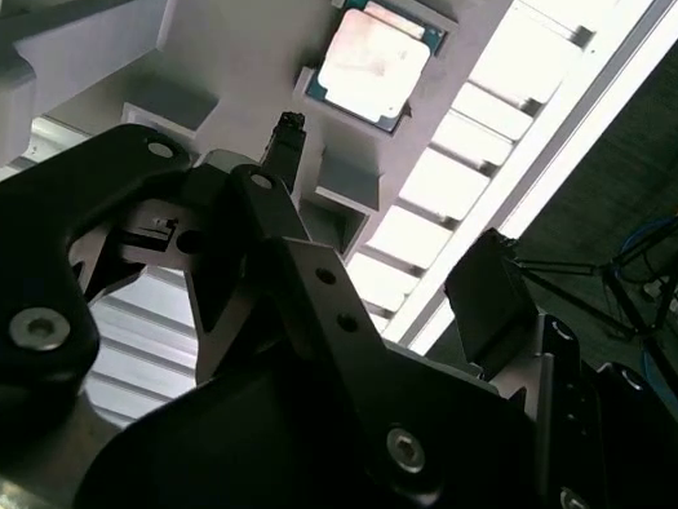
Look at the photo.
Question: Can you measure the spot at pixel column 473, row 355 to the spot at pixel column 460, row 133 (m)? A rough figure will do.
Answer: 0.17

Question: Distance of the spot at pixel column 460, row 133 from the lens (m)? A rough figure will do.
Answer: 0.27

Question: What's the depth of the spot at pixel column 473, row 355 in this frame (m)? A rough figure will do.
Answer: 0.13

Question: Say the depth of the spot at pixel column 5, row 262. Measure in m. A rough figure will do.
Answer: 0.07

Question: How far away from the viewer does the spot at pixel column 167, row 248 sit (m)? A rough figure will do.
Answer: 0.10

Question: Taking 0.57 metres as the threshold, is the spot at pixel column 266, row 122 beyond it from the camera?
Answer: no

